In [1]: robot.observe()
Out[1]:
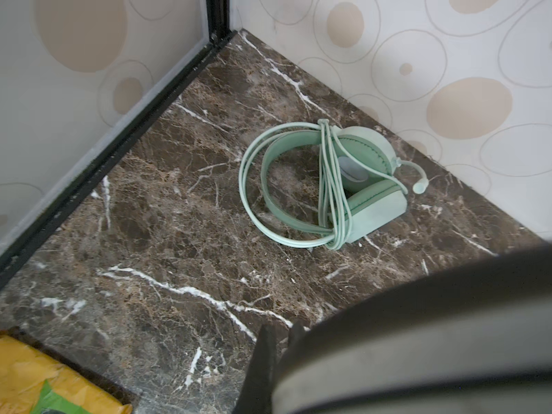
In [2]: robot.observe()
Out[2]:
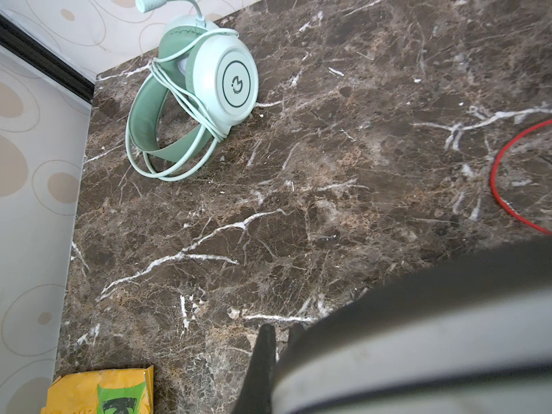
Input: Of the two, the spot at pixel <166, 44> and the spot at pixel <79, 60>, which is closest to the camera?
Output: It looks like the spot at pixel <166, 44> is nearer.
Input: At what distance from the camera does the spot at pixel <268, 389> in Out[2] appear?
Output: Somewhere near 60mm.
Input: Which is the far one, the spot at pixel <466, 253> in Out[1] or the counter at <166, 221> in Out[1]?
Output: Looks like the spot at pixel <466, 253> in Out[1].
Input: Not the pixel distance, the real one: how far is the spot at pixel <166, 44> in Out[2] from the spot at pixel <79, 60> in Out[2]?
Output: About 324mm apart.
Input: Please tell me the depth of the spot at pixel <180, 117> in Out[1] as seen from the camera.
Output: Around 359mm.
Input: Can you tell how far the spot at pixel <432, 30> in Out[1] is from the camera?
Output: Roughly 300mm.
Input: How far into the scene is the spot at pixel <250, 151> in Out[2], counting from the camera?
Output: Looks like 335mm.
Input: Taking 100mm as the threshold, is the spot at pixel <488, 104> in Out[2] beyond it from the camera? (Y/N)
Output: Y
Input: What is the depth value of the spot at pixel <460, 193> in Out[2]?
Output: I'd estimate 241mm.
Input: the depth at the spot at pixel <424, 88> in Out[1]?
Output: 358mm.
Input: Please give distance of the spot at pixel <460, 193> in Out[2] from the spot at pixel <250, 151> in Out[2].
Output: About 257mm apart.
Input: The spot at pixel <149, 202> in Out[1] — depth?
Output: 318mm or so.
